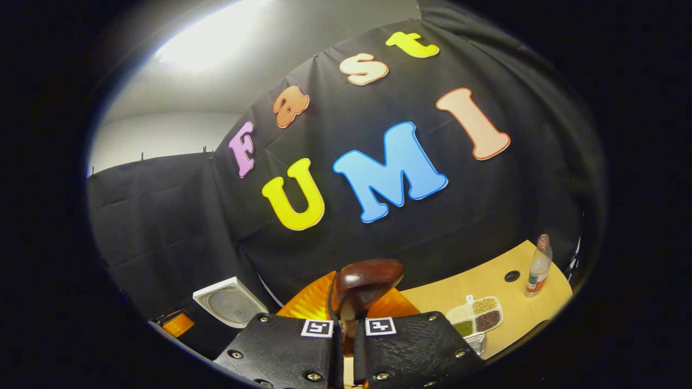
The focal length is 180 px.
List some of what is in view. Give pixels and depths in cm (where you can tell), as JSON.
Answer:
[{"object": "bottle", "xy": [538, 266]}, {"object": "worktop", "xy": [503, 281]}, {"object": "wooden spoon", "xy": [362, 284], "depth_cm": 7.0}]

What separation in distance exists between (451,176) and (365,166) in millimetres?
316

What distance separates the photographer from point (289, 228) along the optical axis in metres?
0.800

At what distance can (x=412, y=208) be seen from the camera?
0.579 meters

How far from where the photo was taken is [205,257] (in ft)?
2.373

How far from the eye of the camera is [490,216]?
46.4 centimetres

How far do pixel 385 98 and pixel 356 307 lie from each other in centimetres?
72.3

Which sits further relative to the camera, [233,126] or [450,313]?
[233,126]

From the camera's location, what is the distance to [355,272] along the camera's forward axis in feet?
0.247

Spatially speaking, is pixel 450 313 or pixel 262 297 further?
pixel 262 297

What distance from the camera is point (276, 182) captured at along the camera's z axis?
80.5 cm

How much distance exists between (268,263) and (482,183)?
1129mm

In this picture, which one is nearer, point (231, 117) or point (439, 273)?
point (439, 273)

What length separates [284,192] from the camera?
2.606ft

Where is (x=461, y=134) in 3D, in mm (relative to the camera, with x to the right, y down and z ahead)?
(400, -241, 480)

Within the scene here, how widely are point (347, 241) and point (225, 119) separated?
2.683 metres

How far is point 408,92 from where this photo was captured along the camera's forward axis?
53.8cm

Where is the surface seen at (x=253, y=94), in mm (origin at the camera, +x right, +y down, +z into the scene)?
(-1410, -1733, 1981)
